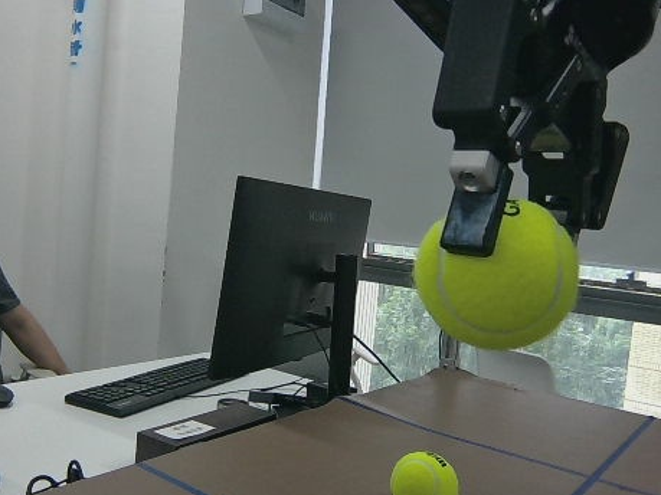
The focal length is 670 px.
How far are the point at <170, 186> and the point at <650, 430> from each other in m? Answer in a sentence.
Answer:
I'd say 1.76 meters.
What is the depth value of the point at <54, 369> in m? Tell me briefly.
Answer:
1.96 meters.
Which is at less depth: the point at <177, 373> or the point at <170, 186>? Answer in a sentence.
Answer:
The point at <177, 373> sits closer.
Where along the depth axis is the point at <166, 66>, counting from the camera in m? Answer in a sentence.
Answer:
The camera is 2.38 meters from the point at <166, 66>.
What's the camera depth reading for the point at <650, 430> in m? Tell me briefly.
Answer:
Depth: 1.07 meters.
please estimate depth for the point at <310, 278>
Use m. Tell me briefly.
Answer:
Roughly 1.23 meters.
